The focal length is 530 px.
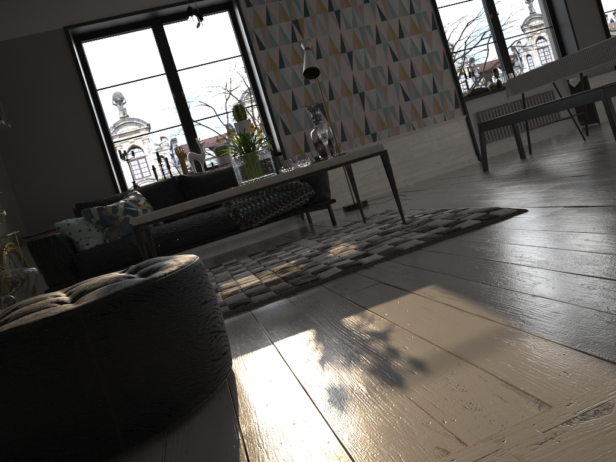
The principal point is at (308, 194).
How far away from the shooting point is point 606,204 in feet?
6.95

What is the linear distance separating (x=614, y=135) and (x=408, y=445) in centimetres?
333

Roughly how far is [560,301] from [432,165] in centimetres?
519

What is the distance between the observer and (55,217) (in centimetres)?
537

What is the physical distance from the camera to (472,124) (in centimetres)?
680

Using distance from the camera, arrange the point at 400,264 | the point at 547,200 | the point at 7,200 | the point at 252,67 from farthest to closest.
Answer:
the point at 252,67, the point at 7,200, the point at 547,200, the point at 400,264

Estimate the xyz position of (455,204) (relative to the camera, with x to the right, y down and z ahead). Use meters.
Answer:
(0.94, 0.07, 3.40)

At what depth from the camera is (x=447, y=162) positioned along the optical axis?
638 centimetres

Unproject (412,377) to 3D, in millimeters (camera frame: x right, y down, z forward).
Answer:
(214, 374, 1089)

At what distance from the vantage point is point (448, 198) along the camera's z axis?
3.83 meters

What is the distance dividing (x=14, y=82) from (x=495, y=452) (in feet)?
19.0

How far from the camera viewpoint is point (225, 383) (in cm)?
139

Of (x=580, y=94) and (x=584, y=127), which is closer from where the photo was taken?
(x=580, y=94)

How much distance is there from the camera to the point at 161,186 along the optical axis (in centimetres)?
457

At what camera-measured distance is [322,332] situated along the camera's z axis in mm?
1572

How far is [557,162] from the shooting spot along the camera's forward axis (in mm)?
4048

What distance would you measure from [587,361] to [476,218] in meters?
1.63

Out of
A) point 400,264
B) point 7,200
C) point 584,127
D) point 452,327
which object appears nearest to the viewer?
point 452,327

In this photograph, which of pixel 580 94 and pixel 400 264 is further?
pixel 580 94

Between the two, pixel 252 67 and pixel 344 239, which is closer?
pixel 344 239

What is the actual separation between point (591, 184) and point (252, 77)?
13.7ft

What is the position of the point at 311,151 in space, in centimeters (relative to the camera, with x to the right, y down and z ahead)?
(4, -48, 600)

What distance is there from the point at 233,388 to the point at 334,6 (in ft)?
18.0
